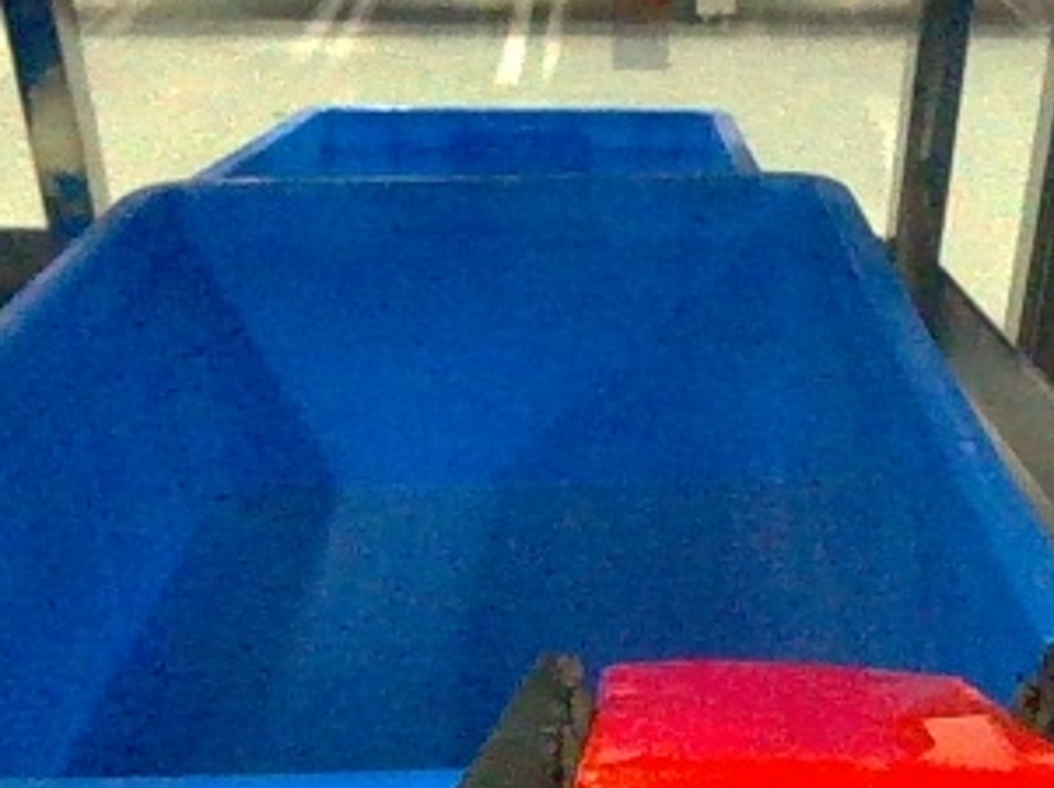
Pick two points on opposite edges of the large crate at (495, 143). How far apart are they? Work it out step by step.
Actual size ≈ 32.9 cm
Edge pixels: (253, 143), (744, 143)
Apparent size = 744 - 253 = 491 px
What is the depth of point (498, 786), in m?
0.08
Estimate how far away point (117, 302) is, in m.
0.58
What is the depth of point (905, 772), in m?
0.08
